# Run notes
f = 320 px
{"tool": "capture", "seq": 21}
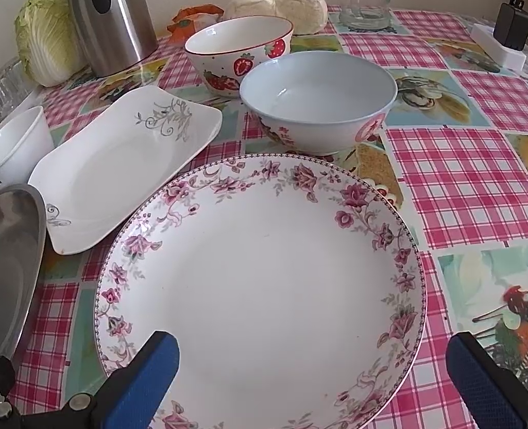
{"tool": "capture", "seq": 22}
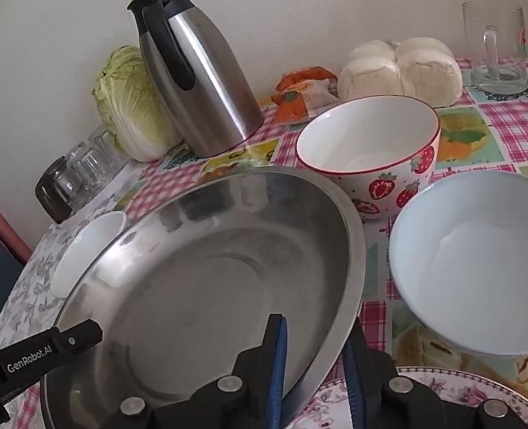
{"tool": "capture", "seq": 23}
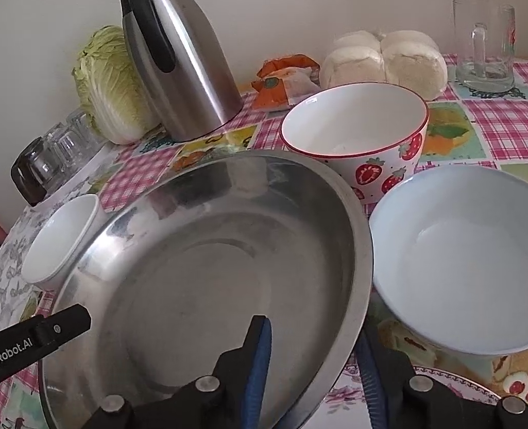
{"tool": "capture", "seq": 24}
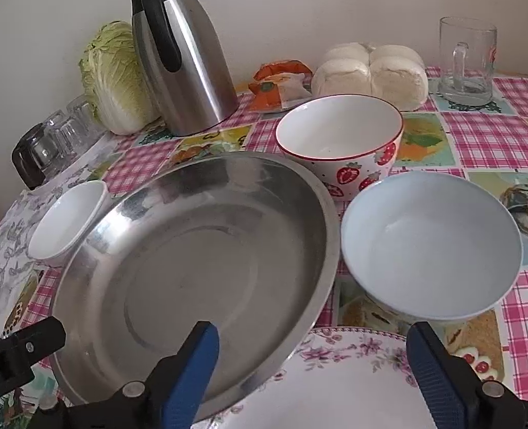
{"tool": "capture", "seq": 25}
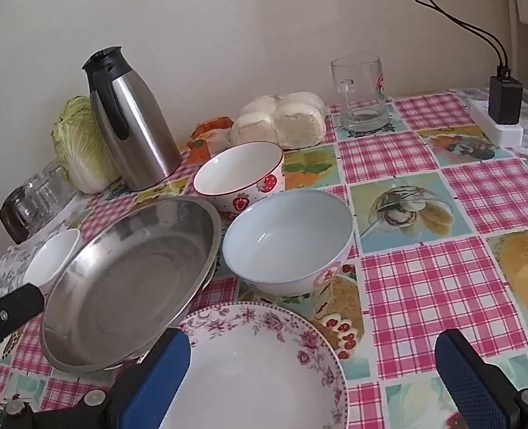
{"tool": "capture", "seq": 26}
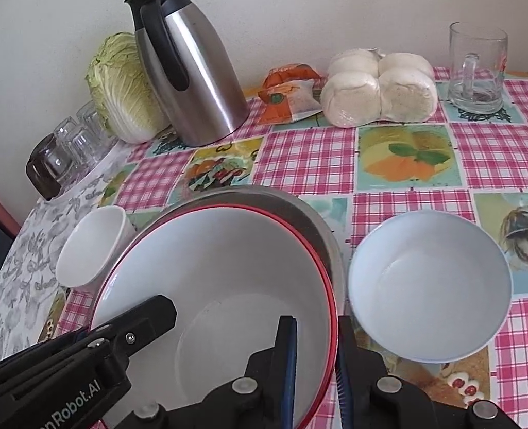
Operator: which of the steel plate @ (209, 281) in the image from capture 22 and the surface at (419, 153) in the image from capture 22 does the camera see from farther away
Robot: steel plate @ (209, 281) in the image from capture 22
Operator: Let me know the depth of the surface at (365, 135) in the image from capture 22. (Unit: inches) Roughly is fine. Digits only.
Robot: 11
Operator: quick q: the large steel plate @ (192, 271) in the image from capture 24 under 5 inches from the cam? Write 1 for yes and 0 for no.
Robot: 0
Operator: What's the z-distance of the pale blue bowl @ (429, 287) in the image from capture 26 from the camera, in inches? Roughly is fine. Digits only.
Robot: 8
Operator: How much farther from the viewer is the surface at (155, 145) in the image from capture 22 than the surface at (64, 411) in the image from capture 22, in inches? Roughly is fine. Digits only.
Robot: 15
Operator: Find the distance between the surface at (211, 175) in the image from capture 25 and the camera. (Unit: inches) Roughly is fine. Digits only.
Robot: 16
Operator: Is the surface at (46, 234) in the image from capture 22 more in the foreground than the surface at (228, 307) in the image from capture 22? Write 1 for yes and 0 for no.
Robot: 0
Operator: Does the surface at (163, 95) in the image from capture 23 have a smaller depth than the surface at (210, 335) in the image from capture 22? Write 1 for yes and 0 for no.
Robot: 0
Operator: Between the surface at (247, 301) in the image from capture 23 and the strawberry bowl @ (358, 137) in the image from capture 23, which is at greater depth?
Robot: strawberry bowl @ (358, 137) in the image from capture 23
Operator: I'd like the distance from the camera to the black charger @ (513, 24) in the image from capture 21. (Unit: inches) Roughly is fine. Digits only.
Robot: 11
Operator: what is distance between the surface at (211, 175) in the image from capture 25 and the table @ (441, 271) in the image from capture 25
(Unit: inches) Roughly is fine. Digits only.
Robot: 12
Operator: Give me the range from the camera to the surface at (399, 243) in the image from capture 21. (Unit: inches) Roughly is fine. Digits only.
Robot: 6
